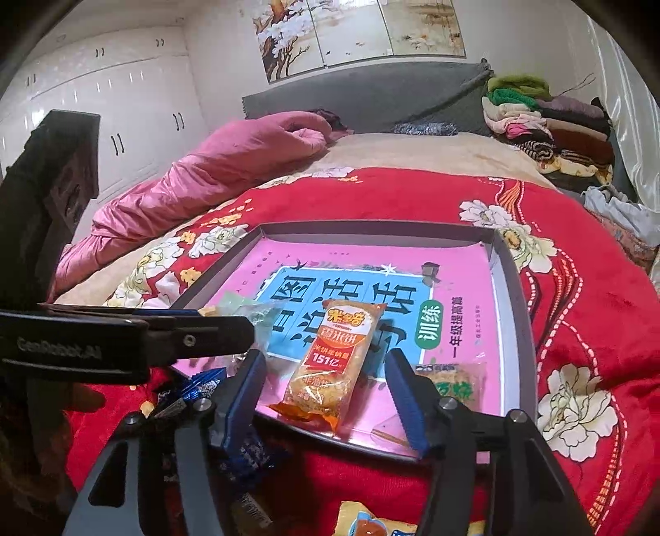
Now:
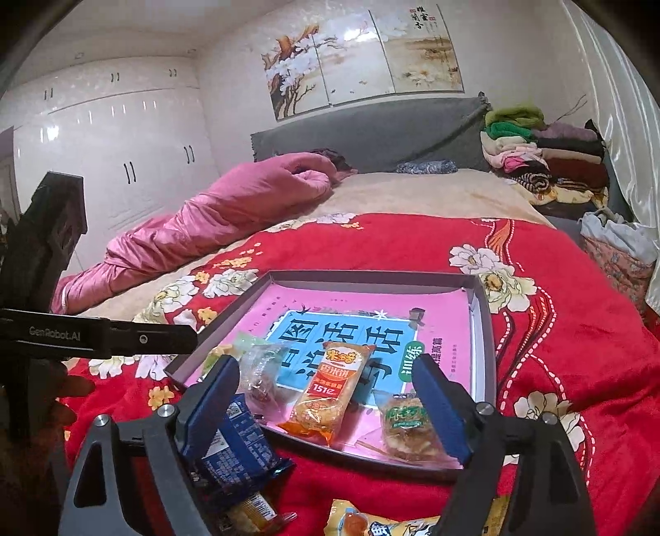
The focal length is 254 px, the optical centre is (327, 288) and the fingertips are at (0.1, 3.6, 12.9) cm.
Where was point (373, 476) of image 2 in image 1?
[392, 472]
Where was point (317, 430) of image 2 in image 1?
[319, 414]
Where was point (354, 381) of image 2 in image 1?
[364, 348]
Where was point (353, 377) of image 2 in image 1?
[362, 344]
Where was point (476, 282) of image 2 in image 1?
[496, 236]
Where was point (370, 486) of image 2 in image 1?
[389, 485]
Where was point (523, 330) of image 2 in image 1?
[550, 294]
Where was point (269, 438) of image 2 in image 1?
[259, 425]
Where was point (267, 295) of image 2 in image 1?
[257, 250]
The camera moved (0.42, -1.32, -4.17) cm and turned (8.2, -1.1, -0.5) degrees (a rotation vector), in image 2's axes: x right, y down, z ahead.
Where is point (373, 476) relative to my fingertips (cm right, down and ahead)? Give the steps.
Match in image 1: (392, 472)
Lens distortion: large, but it has little effect on this depth
With the camera's turn undone = (392, 472) rotated by (-8.2, 1.1, 0.5) degrees = (404, 536)
Shift in y = 536 - 476 = 60 px
Pixels from centre = 536 - 288 = 248 px
Depth = (focal length · move down - pixels from centre · move ahead) / shift = (254 · (-1.32) - 248 · (-4.17)) / 60 = (-335.28 - (-1034.16)) / 60 = 698.88 / 60 = 11.6 cm
Right of the camera ≈ 2.7 cm
Down from the camera ≈ 10.9 cm
From the fingertips = (right, down, depth) - fingertips = (2.7, 10.9, 11.6) - (0.1, 3.6, 12.9) = (2.6, 7.3, -1.3) cm
Between the fingers? no
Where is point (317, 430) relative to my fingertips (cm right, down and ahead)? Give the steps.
Match in image 1: (319, 414)
Lens distortion: too large to triangulate
Estimated depth ≈ 15.8 cm
Right of the camera ≈ -0.7 cm
Down from the camera ≈ 9.9 cm
From the fingertips = (right, down, depth) - fingertips = (-0.7, 9.9, 15.8) - (0.1, 3.6, 12.9) = (-0.8, 6.3, 2.9) cm
Between the fingers? no
